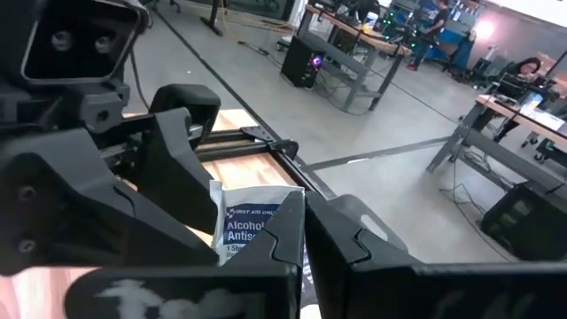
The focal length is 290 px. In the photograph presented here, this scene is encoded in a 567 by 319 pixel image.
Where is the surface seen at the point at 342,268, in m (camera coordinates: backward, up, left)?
(-0.063, -0.024, -0.013)

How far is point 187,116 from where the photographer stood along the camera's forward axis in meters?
0.164

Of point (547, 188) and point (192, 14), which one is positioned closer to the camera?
point (547, 188)

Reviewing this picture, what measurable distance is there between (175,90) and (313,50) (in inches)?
133.80

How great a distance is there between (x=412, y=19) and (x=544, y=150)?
2297 millimetres

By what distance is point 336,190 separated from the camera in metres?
2.139

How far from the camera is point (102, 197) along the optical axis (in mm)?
103

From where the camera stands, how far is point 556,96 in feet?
8.111

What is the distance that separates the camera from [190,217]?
0.484ft

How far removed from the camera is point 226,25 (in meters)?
4.745

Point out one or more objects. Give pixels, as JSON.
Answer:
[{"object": "alcohol antiseptic packet", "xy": [255, 221]}]

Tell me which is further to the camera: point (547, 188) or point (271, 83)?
point (271, 83)

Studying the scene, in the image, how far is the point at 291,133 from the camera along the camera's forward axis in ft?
8.498

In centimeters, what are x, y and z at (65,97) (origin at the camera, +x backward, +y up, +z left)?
(-12.6, 2.7, 9.6)

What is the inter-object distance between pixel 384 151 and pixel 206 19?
357.2cm

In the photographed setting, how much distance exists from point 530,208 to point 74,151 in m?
2.718

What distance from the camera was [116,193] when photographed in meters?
0.107

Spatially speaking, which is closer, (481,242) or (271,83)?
(481,242)
